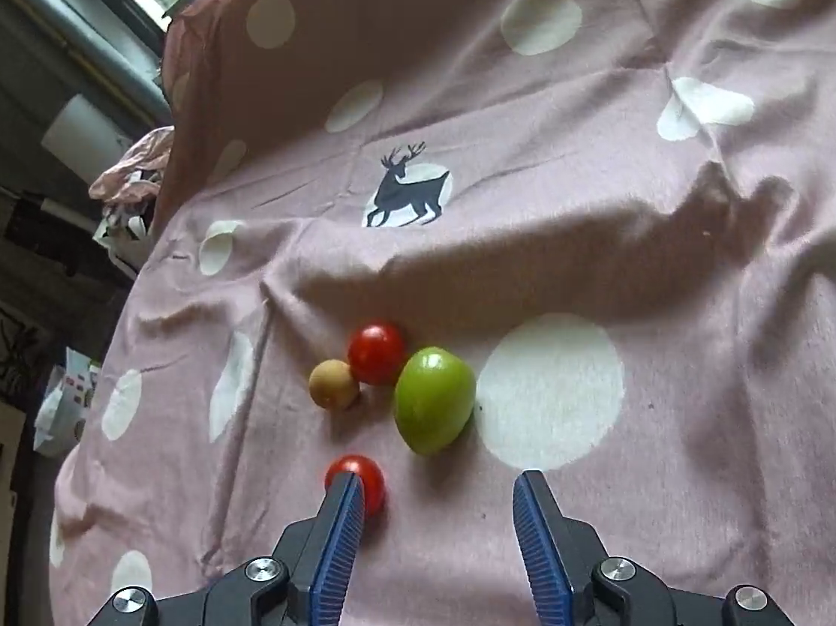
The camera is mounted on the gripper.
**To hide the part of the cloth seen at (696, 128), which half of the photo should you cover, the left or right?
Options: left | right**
right

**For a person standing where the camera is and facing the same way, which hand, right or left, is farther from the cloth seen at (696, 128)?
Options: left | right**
left

